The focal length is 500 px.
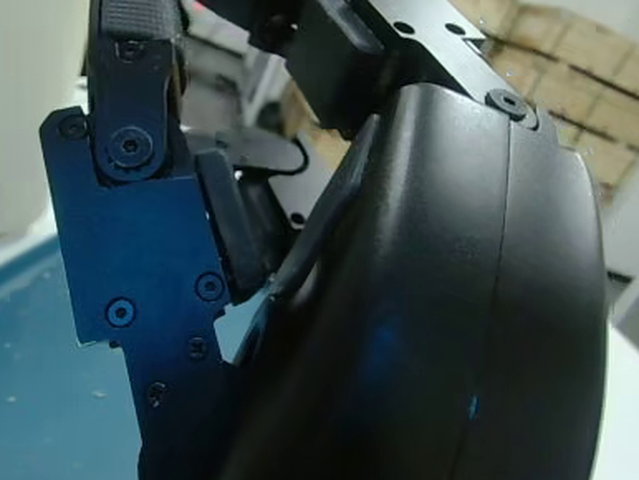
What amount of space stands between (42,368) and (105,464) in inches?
1.96

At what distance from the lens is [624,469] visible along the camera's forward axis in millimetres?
360

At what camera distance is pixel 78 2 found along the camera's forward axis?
0.700ft

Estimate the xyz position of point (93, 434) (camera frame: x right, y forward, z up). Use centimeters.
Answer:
(-8.8, 19.0, -7.6)

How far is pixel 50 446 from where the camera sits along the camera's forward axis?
0.178m

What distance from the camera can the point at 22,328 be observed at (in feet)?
0.691

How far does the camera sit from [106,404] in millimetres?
202

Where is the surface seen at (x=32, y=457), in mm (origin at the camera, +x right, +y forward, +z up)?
(-102, 171, -78)

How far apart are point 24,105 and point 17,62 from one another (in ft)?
0.074

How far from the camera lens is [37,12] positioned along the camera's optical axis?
201 millimetres

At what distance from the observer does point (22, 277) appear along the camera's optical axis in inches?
9.18

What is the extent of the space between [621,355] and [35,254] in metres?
0.531

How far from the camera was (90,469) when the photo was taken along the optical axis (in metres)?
0.178

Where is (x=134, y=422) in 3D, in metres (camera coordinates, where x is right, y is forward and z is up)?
(-0.076, 0.202, -0.075)

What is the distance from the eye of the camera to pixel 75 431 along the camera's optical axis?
187mm
